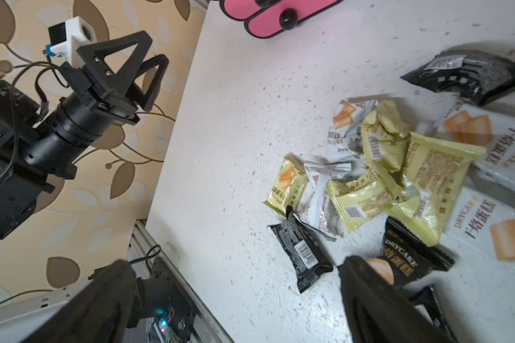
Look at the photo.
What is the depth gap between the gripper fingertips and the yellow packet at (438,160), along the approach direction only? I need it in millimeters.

114 mm

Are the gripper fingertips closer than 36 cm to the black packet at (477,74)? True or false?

true

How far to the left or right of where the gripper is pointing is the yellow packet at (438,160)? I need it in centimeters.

right by 18 cm

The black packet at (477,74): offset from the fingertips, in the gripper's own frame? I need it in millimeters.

right by 206 mm; up by 48 mm; forward by 139 mm

